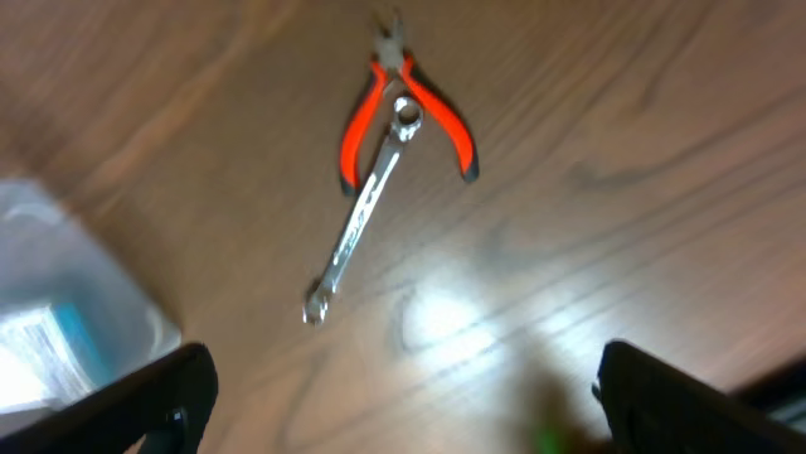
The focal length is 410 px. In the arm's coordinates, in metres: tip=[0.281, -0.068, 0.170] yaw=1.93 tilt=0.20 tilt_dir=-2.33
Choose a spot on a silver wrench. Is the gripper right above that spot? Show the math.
Silver wrench: pixel (407, 119)
Going straight down, the gripper lands at: (425, 211)
Offset right in the picture ≈ -0.012 m
Offset up in the picture ≈ 0.058 m
Picture right, in the arm's axes = (cos(yaw), sin(yaw)) = (cos(1.93), sin(1.93)) = (-0.352, 0.936)
Picture up, in the arm's axes = (-sin(yaw), cos(yaw)) = (-0.936, -0.352)
Move = offset right × picture right + offset up × picture up = -0.012 × (-0.352, 0.936) + 0.058 × (-0.936, -0.352) = (-0.050, -0.032) m
Goal = tip + move = (0.281, -0.068) + (-0.050, -0.032) = (0.231, -0.100) m
Length of the move = √((-0.050)² + (-0.032)²) = 0.059 m
Lined up (within 0.02 m)? 0.059 ≥ 0.02, so no
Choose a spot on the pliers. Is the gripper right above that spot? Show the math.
Pliers: pixel (393, 64)
Going straight down, the gripper lands at: (425, 211)
Offset right in the picture ≈ -0.021 m
Offset up in the picture ≈ 0.090 m
Picture right, in the arm's axes = (cos(yaw), sin(yaw)) = (cos(1.93), sin(1.93)) = (-0.352, 0.936)
Picture up, in the arm's axes = (-sin(yaw), cos(yaw)) = (-0.936, -0.352)
Move = offset right × picture right + offset up × picture up = -0.021 × (-0.352, 0.936) + 0.090 × (-0.936, -0.352) = (-0.077, -0.051) m
Goal = tip + move = (0.281, -0.068) + (-0.077, -0.051) = (0.204, -0.119) m
Length of the move = √((-0.077)² + (-0.051)²) = 0.092 m
Lined up (within 0.02 m)? 0.092 ≥ 0.02, so no
